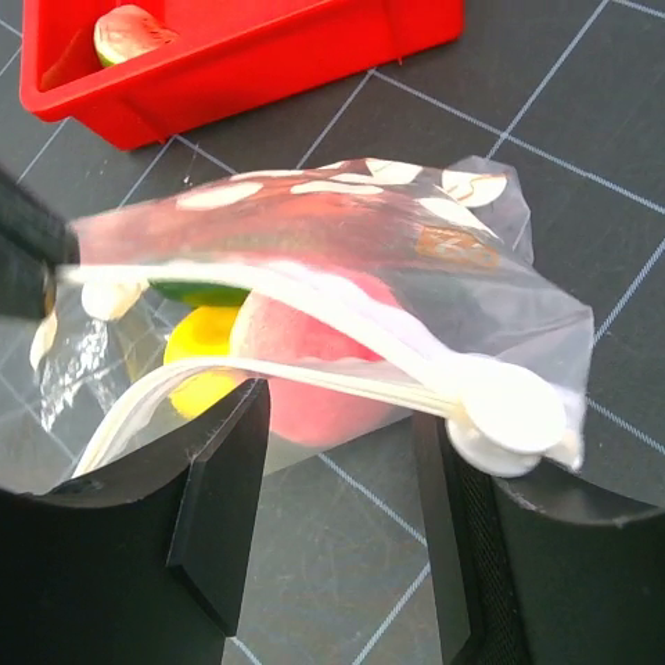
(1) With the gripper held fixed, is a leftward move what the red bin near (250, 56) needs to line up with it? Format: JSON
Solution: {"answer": false}
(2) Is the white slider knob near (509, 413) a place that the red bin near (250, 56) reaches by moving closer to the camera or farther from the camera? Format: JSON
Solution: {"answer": "closer"}
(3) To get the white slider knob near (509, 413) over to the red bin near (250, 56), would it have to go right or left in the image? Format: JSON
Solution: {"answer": "left"}
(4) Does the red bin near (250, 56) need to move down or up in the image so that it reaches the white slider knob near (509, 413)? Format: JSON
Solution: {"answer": "down"}
